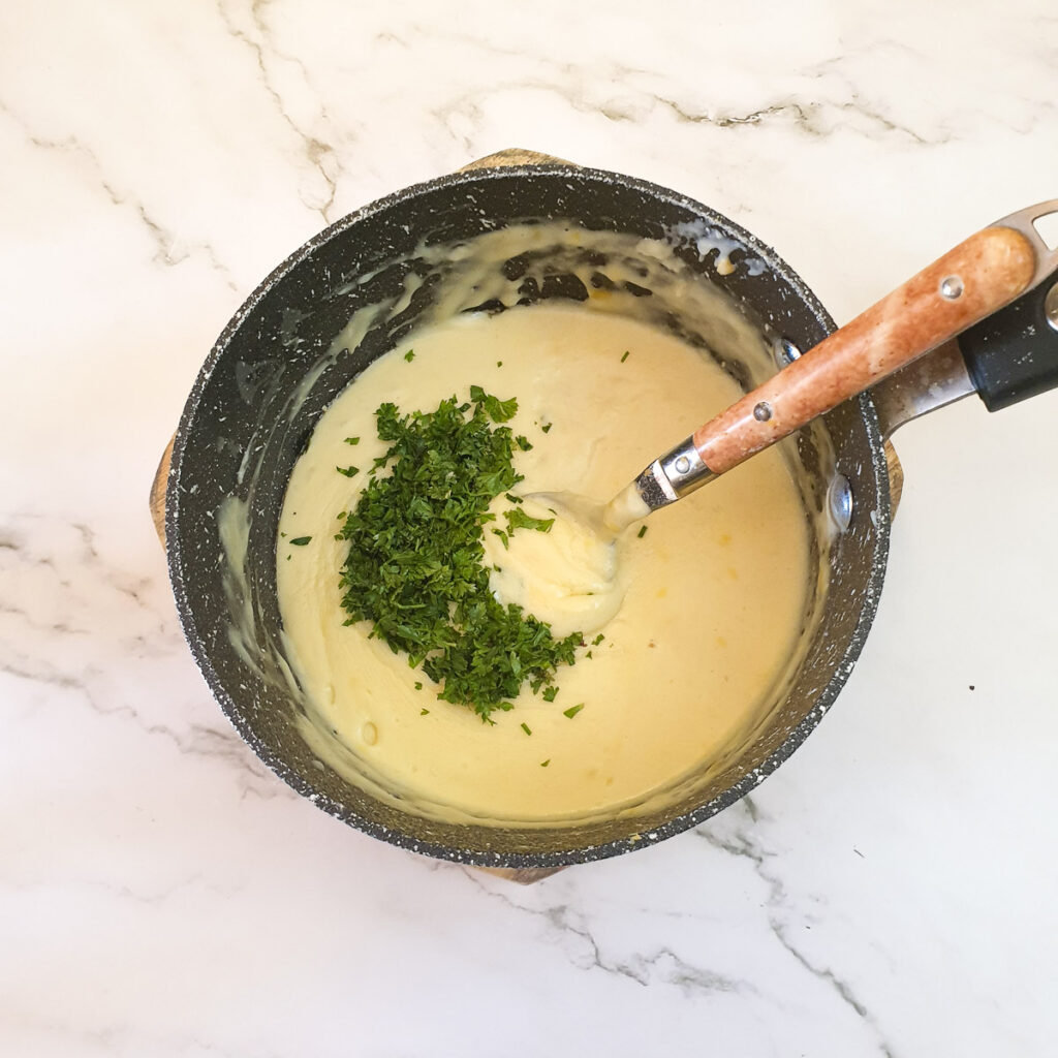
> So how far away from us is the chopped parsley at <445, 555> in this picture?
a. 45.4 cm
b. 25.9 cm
a.
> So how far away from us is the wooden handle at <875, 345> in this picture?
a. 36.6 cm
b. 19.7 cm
a.
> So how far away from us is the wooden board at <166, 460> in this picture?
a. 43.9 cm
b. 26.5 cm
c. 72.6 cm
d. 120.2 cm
a.
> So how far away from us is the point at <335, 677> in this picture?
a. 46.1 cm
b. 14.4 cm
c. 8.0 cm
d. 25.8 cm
a.
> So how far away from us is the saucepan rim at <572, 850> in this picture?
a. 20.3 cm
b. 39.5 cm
b.
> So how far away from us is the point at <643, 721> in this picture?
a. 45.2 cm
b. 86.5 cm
a.
